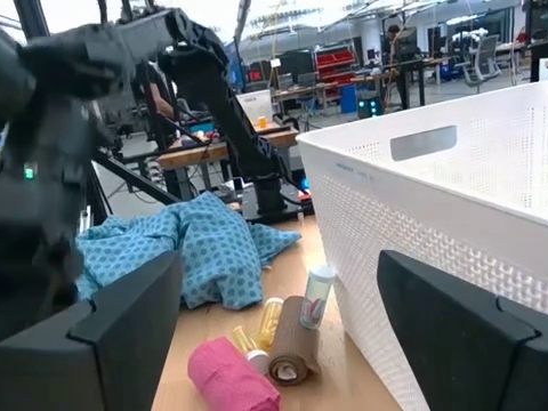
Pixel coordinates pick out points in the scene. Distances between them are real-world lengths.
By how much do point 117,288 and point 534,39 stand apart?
14.612ft

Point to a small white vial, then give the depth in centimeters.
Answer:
(316, 299), 35.1 centimeters

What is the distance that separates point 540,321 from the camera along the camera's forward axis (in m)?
0.068

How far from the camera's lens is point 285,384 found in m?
0.347

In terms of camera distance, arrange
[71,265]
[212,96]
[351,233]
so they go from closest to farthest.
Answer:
1. [71,265]
2. [351,233]
3. [212,96]

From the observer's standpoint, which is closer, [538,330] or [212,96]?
[538,330]

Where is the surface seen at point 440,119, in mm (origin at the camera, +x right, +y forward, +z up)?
(176, 406, 92)

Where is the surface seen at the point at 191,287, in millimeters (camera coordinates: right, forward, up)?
(-109, 482, -107)

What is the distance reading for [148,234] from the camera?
53.6cm

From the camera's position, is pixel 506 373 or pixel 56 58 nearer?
pixel 506 373

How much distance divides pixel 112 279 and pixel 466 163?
1.472 feet

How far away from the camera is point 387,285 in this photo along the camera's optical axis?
10.4 centimetres

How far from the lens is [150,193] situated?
74.8cm

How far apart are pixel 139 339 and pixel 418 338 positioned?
0.206 feet

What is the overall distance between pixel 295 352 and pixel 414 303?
0.902 ft

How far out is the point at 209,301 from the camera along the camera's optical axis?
1.670 ft

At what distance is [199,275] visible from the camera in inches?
19.12

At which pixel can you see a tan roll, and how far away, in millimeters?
(292, 356), 338 millimeters

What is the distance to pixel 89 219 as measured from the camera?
28.06 inches
